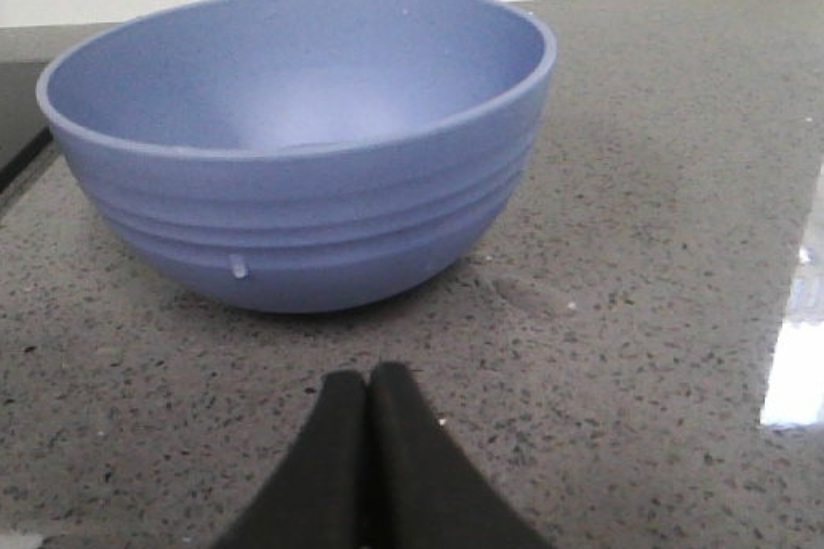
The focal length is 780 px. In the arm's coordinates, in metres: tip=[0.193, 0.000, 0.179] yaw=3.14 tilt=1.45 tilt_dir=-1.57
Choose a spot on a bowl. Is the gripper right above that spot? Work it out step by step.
Bowl: at (332, 125)
Going straight down, the gripper lands: below the picture
Gap right in the picture ~ -0.014 m
Gap up in the picture ~ 0.202 m
Picture right, in the arm's axes = (cos(yaw), sin(yaw)) = (cos(3.14), sin(3.14)) = (-1.000, 0.002)
Picture up, in the arm's axes = (-sin(yaw), cos(yaw)) = (-0.002, -1.000)
Move = gap right * picture right + gap up * picture up = -0.014 * (-1.000, 0.002) + 0.202 * (-0.002, -1.000) = (0.014, -0.202) m
Target = tip + move = (0.193, 0.000) + (0.014, -0.202) = (0.207, -0.202) m
Distance to move = sqrt(0.014**2 + (-0.202)**2) = 0.202 m
Lined up (within 0.02 m)? 0.202 >= 0.02, so no
